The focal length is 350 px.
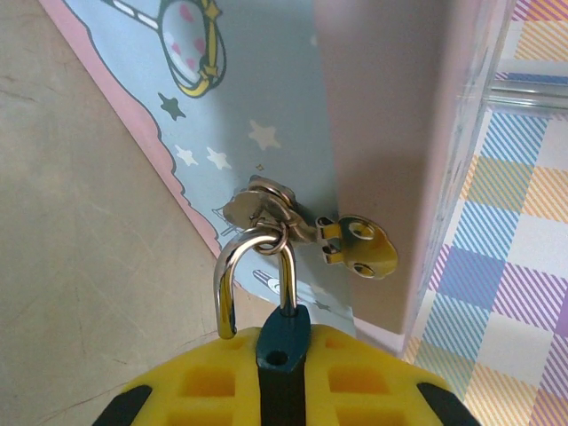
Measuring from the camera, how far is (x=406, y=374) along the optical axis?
0.214 feet

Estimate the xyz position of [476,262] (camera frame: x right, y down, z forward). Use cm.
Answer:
(34.5, 8.4, 60.5)

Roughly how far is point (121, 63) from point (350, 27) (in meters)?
0.047

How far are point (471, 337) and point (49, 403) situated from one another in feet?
2.112

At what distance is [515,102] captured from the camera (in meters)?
0.617

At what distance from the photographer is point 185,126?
2.69 inches

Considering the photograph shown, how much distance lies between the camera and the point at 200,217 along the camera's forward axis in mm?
110

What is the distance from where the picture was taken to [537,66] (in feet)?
1.835

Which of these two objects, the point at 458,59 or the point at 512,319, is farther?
the point at 512,319

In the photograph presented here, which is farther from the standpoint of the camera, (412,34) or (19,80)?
(19,80)

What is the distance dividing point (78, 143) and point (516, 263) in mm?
678

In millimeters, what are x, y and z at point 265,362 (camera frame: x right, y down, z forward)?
(-3, 30, 71)

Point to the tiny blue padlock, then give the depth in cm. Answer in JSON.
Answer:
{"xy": [282, 342], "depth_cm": 7.6}

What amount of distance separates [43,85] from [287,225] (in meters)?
0.058

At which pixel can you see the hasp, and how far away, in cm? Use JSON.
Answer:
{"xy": [359, 244], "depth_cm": 6.6}

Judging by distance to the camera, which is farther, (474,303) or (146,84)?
(474,303)

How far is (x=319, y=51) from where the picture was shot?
0.039 m

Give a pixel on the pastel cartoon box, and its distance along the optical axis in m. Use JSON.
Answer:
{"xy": [266, 89], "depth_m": 0.048}

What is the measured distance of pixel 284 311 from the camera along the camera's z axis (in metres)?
0.083

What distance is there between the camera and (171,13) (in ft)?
0.160
